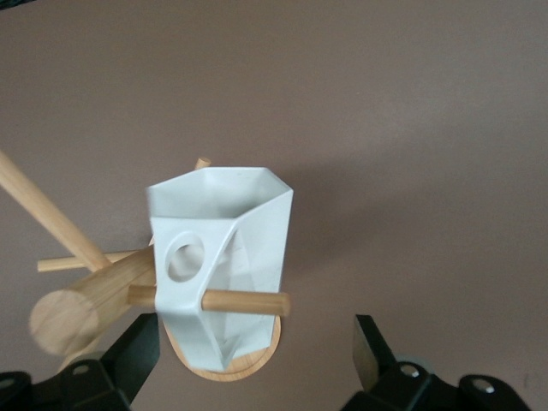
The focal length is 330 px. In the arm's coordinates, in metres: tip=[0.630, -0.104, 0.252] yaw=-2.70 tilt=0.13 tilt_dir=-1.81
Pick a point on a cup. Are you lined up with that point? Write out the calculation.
Cup: at (248, 231)
Where the gripper would land: (255, 326)
Gap right in the picture ≈ -0.002 m
Gap up in the picture ≈ 0.052 m
Picture right, in the arm's axes = (cos(yaw), sin(yaw)) = (cos(-2.70), sin(-2.70)) = (-0.904, -0.427)
Picture up, in the arm's axes = (-sin(yaw), cos(yaw)) = (0.427, -0.904)
Move = gap right × picture right + gap up × picture up = -0.002 × (-0.904, -0.427) + 0.052 × (0.427, -0.904) = (0.024, -0.046) m
Target = tip + move = (0.630, -0.104) + (0.024, -0.046) = (0.654, -0.150) m
Length of the move = √(0.024² + (-0.046)²) = 0.052 m
Lined up (within 0.02 m)? 0.052 ≥ 0.02, so no
